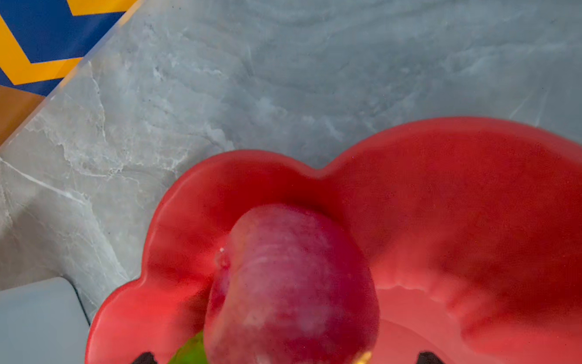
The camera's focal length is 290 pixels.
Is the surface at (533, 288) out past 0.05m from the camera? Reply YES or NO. YES
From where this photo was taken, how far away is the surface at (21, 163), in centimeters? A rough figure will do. Approximately 24cm.
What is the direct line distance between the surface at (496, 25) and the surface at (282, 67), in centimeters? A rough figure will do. They're about 9cm apart.
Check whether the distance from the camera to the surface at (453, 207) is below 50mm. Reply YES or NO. NO
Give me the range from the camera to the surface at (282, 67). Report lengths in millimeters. Roughly 151mm from the viewpoint.
